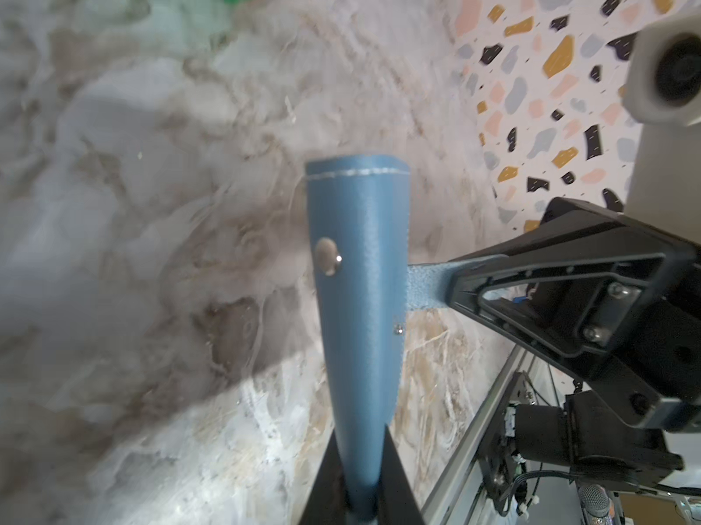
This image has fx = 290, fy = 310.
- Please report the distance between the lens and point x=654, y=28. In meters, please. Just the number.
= 0.111
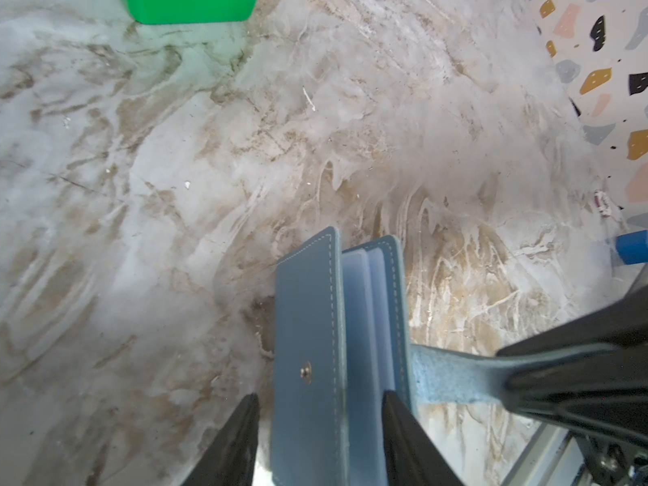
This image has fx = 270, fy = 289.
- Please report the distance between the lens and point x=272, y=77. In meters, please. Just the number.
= 0.198
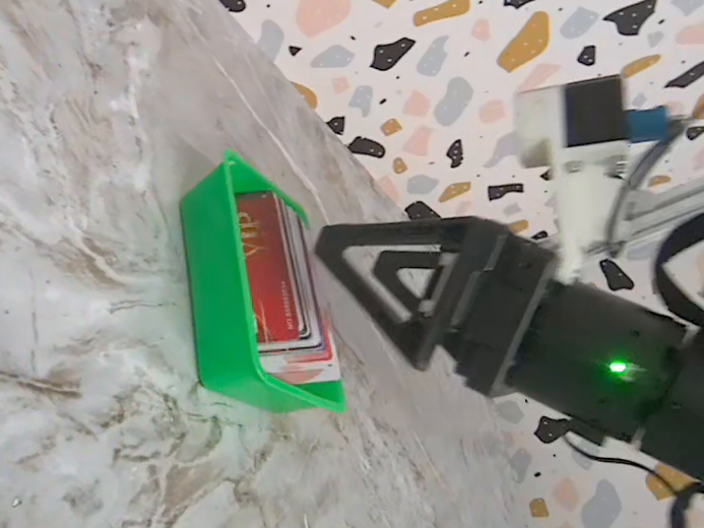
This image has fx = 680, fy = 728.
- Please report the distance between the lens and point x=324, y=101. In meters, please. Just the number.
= 0.721
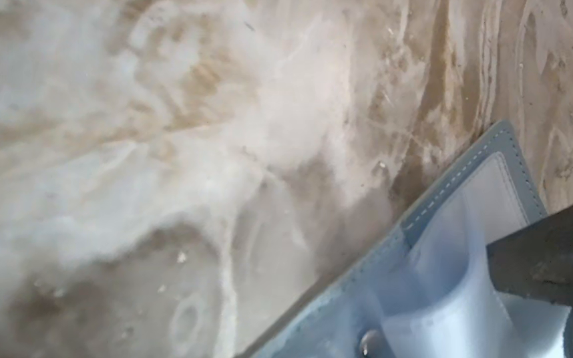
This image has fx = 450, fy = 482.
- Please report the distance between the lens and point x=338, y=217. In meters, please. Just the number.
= 0.099
